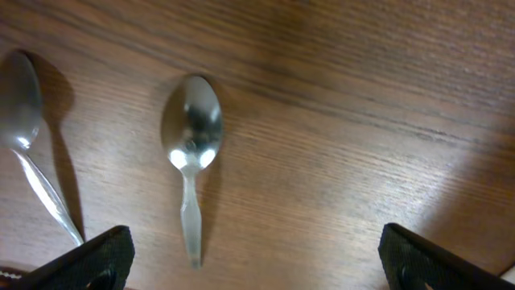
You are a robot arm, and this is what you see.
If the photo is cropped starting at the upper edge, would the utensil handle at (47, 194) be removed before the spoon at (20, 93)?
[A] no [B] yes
A
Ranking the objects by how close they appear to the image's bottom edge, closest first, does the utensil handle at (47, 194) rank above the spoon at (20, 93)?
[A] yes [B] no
A
